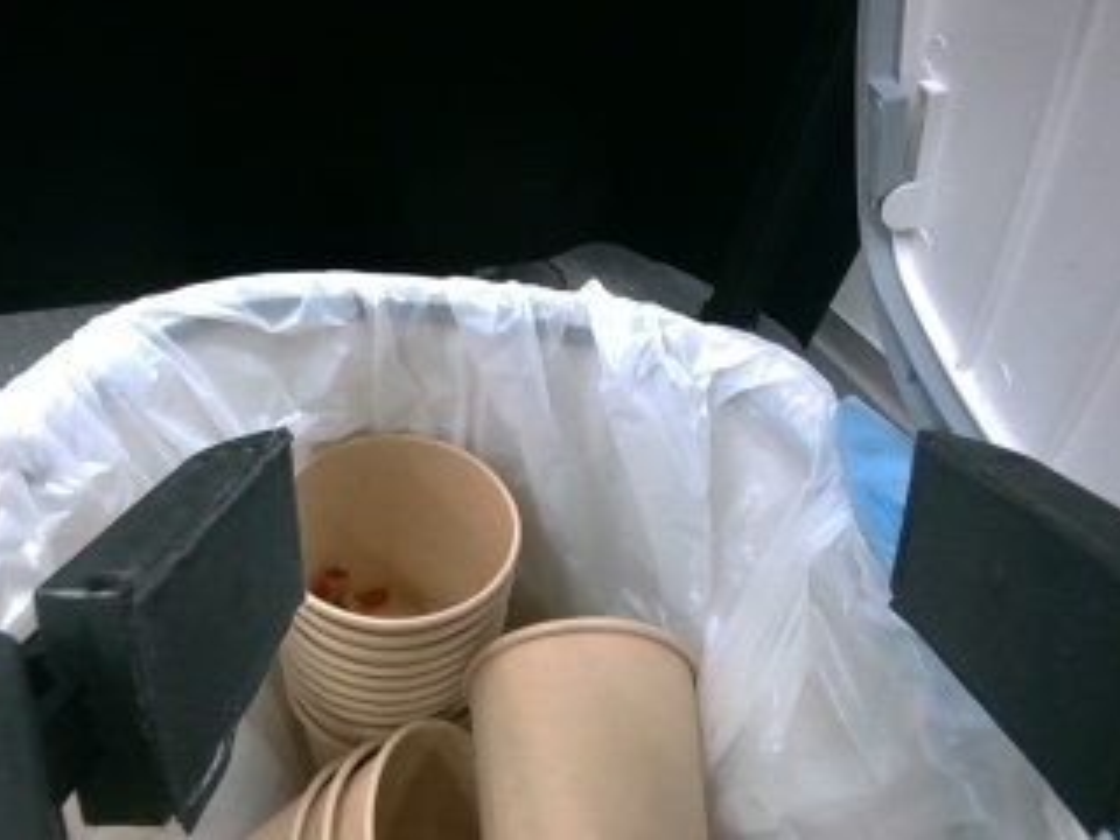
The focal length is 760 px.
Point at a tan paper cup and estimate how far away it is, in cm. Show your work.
Pixel: (582, 708)
Endpoints: (474, 729), (698, 729)
Apparent span = 698 - 474 = 224 px
Physical span ≈ 6.2 cm
Depth = focal length × physical span / apparent span = 760 × 6.2 / 224 = 21.0 cm
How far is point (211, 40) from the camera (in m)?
1.142
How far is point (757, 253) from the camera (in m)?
1.524
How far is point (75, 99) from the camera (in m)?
1.120
